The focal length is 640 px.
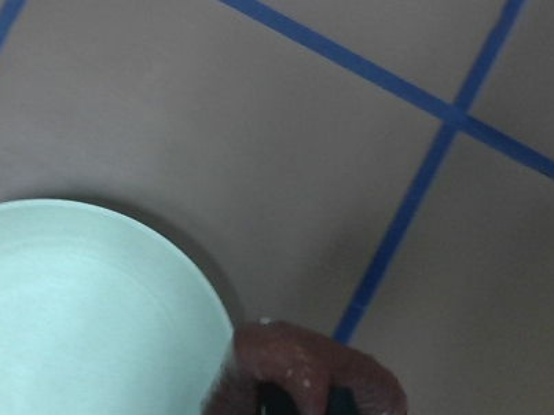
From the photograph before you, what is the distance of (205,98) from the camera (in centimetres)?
34.6

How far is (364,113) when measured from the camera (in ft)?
1.161

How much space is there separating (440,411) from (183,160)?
20.3 centimetres

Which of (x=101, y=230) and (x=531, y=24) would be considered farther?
(x=531, y=24)

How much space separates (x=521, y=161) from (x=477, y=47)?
2.72 inches

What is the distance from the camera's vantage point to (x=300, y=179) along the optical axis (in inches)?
13.87

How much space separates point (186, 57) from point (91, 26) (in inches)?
2.09

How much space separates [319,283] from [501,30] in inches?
6.88

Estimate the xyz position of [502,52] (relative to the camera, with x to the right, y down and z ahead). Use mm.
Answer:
(127, -87, 360)

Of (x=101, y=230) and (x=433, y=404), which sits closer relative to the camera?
(x=101, y=230)

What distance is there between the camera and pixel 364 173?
1.166 ft

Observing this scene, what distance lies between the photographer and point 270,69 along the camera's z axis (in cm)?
34.8

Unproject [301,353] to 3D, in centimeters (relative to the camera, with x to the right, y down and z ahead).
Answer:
(0.6, 3.6, 15.5)

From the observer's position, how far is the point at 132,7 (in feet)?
1.115

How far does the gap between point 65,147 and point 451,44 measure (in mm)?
220

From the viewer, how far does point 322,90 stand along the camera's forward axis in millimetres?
351

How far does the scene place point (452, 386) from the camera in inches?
14.39

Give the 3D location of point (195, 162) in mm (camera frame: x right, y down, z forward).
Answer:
(-44, -25, 346)

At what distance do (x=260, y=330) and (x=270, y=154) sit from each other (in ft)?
0.640

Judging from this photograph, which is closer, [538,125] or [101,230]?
[101,230]

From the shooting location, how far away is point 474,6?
0.357 m
